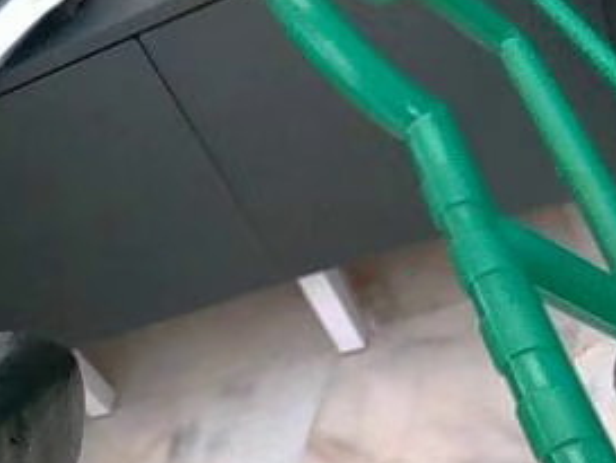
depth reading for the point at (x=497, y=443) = 1003 mm
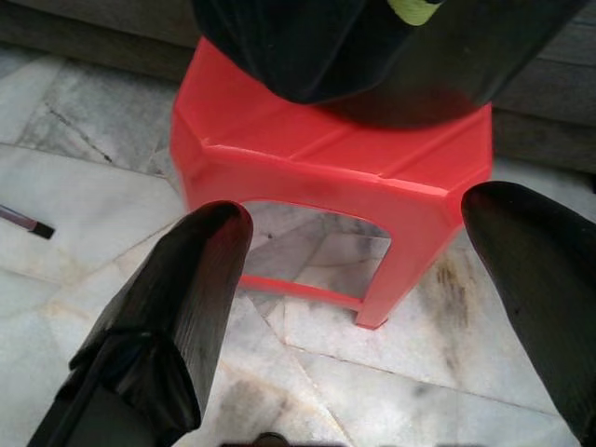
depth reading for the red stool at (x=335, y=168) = 277 mm
